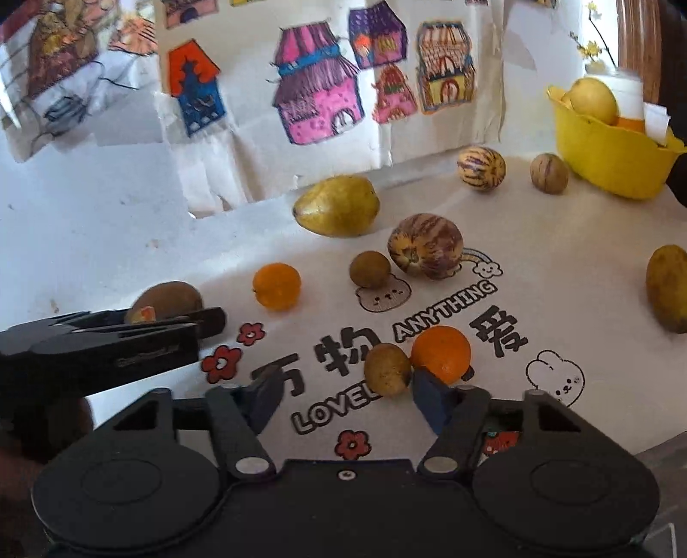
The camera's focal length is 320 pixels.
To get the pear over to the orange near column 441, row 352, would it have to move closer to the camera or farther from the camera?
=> closer
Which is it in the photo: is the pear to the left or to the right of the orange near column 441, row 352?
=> left
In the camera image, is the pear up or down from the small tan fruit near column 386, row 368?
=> up
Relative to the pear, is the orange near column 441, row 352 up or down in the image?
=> down
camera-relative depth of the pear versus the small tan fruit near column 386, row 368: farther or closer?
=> farther
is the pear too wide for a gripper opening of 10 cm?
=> no
